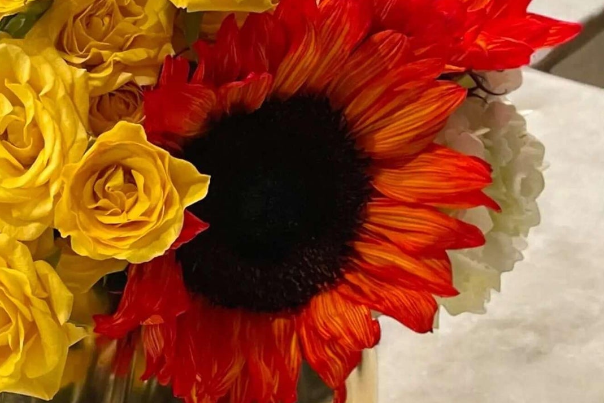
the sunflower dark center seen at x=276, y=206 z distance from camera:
62.8 cm.
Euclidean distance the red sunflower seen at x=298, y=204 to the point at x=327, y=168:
1.3 cm.
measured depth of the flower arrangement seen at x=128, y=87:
62.4 cm.
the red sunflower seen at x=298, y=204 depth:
62.8 cm.
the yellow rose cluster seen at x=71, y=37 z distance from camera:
61.8 cm.
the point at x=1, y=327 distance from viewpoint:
60.8 cm.
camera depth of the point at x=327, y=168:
62.8 cm.
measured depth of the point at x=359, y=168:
62.9 cm.
